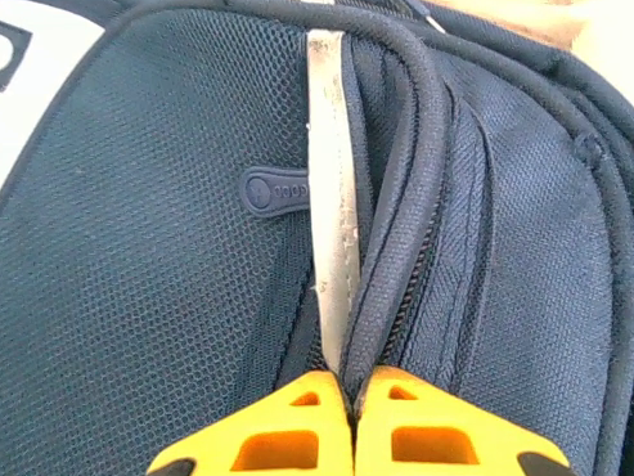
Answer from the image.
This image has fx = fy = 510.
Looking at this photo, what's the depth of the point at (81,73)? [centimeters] Its depth is about 15.5 cm.
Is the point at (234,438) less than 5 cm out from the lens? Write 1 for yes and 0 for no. 0
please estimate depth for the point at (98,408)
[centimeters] Looks like 12.9 cm.
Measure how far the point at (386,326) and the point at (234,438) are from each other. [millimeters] I get 35 mm.
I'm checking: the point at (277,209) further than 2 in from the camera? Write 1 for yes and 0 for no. 1
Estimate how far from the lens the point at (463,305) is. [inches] Roughly 4.5 in from the viewpoint.
